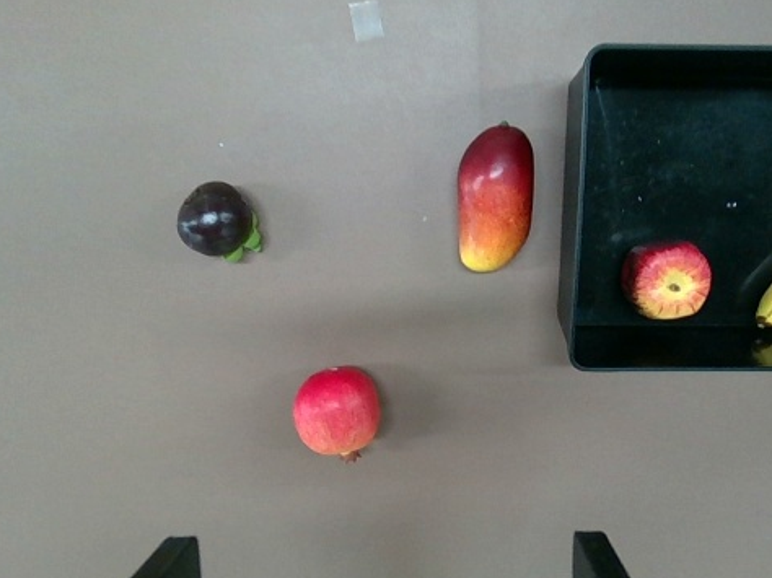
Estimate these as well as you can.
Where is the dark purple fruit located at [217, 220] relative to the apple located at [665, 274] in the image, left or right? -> left
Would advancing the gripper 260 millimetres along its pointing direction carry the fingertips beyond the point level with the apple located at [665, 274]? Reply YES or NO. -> NO
